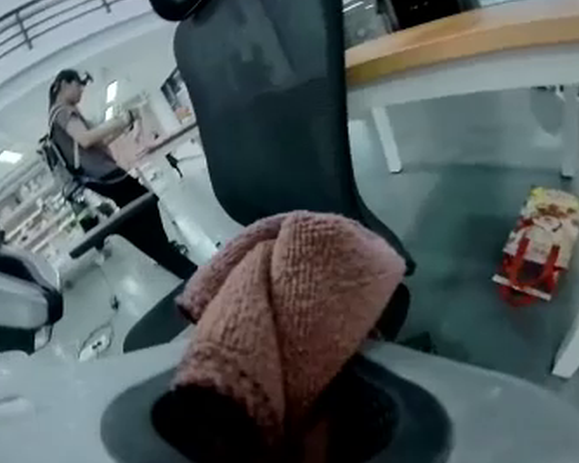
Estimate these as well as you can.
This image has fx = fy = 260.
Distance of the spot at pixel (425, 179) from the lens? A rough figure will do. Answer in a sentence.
The image puts the spot at pixel (425, 179) at a depth of 1.28 m.
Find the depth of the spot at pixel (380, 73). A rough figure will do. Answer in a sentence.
Relative to the camera, the spot at pixel (380, 73) sits at a depth of 0.28 m.
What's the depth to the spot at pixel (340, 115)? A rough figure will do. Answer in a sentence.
Along the camera's viewing axis, the spot at pixel (340, 115) is 0.28 m out.
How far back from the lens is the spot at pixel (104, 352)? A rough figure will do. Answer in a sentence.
The distance from the camera to the spot at pixel (104, 352) comes out to 1.34 m.
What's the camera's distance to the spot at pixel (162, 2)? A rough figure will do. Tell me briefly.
The spot at pixel (162, 2) sits 0.38 m from the camera.
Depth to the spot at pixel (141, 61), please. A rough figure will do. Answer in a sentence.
From where the picture was taken, the spot at pixel (141, 61) is about 4.06 m away.
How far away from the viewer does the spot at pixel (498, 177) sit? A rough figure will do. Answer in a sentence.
From where the picture was taken, the spot at pixel (498, 177) is about 1.03 m away.
